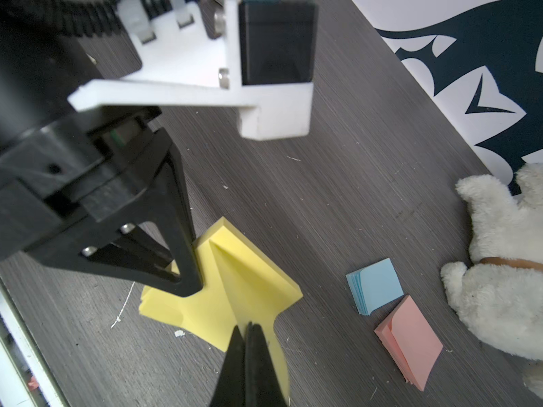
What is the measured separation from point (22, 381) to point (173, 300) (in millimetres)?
218

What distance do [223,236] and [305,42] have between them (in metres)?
0.095

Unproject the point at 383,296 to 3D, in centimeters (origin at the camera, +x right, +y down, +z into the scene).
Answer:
(15.2, 12.0, 33.0)

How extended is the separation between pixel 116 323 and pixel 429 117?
1.939 feet

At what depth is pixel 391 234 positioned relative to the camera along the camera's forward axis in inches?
14.57

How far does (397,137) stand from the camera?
1.405 ft

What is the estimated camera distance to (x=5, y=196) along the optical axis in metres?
0.056

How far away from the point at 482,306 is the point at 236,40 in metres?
0.404

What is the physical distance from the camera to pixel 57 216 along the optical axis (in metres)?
0.062

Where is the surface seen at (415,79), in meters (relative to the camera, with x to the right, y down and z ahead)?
(0.282, -0.229, 0.484)

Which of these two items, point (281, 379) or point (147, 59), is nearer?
point (147, 59)

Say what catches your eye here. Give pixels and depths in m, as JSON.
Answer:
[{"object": "white plush toy", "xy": [518, 264], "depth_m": 0.325}]

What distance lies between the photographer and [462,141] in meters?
0.474

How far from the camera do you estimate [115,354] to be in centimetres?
22.9

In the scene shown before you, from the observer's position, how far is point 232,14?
0.076 m

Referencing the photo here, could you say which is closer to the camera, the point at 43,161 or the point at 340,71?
the point at 43,161

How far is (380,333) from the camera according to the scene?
0.311 m

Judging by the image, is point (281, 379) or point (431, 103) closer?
point (281, 379)
